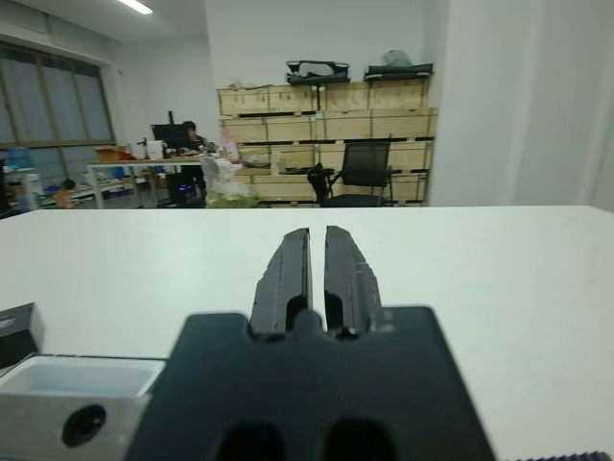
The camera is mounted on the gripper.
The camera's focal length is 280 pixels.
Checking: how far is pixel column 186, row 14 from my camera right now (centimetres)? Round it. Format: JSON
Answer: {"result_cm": 350}
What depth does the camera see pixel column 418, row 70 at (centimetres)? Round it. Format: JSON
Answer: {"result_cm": 226}
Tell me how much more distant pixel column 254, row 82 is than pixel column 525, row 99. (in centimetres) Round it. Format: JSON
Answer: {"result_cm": 81}
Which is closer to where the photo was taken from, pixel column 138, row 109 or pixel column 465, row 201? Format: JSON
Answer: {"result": "pixel column 465, row 201"}
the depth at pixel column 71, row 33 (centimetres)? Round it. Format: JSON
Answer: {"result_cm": 375}
